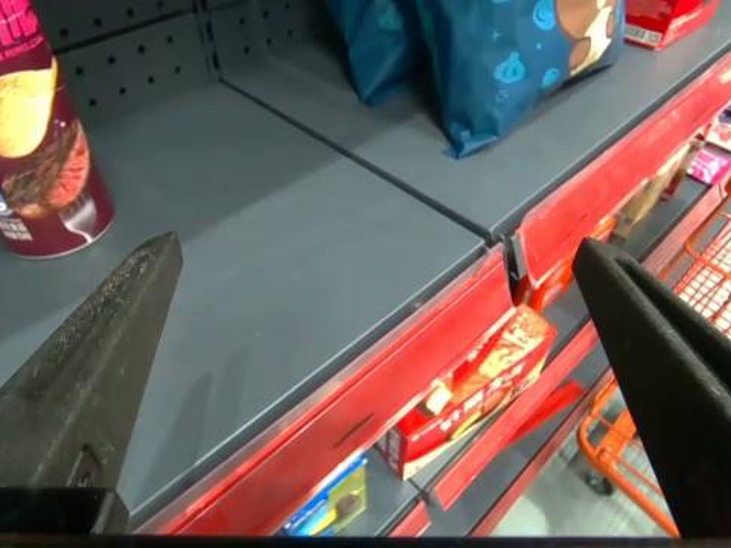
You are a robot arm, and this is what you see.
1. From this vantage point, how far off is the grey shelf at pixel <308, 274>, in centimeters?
About 25 cm
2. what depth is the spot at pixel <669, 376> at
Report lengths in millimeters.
About 90 mm
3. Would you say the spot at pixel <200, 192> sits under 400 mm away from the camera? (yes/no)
Yes
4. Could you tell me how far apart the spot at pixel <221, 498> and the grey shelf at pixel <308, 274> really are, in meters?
About 0.11 m
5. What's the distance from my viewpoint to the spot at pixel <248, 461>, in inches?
About 8 in
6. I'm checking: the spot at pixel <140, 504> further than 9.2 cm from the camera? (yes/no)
Yes
